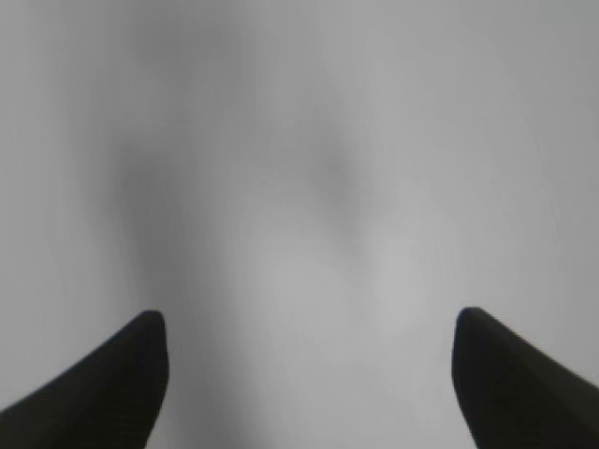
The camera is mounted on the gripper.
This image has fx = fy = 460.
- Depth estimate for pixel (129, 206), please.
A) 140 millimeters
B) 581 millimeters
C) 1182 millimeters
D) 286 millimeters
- D)
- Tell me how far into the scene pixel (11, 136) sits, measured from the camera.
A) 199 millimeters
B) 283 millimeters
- B)
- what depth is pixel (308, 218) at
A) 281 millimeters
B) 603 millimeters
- A)
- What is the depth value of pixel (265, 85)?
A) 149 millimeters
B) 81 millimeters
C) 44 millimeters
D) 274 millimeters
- D)
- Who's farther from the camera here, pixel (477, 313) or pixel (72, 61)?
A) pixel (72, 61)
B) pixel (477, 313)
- A)
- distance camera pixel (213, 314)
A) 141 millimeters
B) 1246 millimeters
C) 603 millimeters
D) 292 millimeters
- D)
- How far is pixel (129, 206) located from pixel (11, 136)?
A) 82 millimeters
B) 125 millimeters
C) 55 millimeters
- A)
